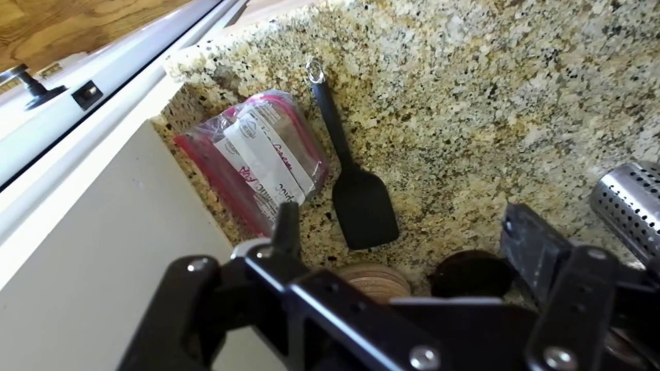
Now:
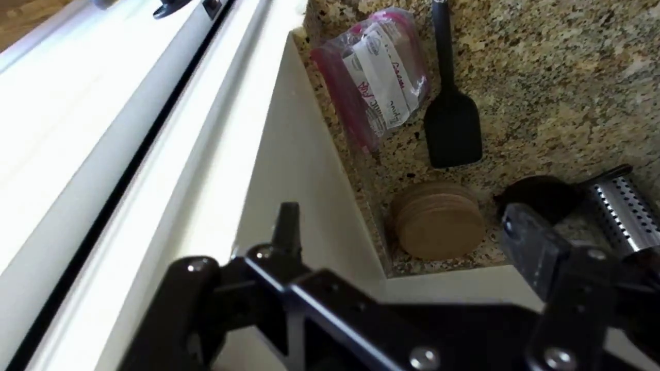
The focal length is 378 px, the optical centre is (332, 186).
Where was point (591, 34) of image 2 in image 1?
[481, 106]
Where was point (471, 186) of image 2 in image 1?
[399, 266]
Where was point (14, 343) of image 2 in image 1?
out of view
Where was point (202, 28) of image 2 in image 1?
[71, 118]
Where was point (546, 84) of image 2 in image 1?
[449, 157]
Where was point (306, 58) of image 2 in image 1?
[171, 145]
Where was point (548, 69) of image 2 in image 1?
[447, 142]
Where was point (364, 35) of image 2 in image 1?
[237, 118]
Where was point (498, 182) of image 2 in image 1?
[427, 260]
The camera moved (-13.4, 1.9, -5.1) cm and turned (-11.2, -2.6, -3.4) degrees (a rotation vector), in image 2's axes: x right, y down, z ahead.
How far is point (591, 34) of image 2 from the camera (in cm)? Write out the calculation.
Same point in image 1: (481, 106)
Lens distortion: small
Without the rotation = (481, 106) rotated by (11.2, 2.6, 3.4) degrees = (518, 32)
Shift in x = 518 - 591 = -73 px
Pixels from centre = 518 - 332 = 186 px
Depth = (focal length * move right - pixels from centre * move ahead) / shift = (378 * (-13.4) - 186 * (-5.1)) / (-73) = (-5065.2 - (-948.6)) / (-73) = -4116.6 / (-73) = 56.4 cm
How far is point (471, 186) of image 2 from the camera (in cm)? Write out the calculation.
Same point in image 1: (399, 266)
Lens distortion: small
Without the rotation = (399, 266) rotated by (11.2, 2.6, 3.4) degrees = (413, 196)
Shift in x = 413 - 471 = -58 px
Pixels from centre = 413 - 332 = 81 px
Depth = (focal length * move right - pixels from centre * move ahead) / shift = (378 * (-13.4) - 81 * (-5.1)) / (-58) = (-5065.2 - (-413.1)) / (-58) = -4652.1 / (-58) = 80.2 cm
